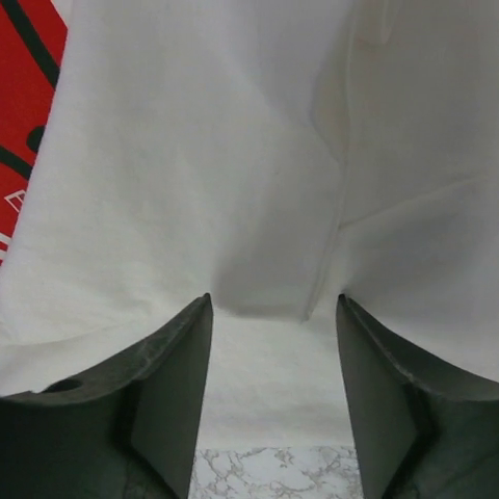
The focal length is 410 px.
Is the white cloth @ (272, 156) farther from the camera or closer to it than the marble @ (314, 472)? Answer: Closer
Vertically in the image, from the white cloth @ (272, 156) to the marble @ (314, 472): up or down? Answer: Down
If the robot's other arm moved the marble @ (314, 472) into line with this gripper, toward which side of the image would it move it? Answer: Left
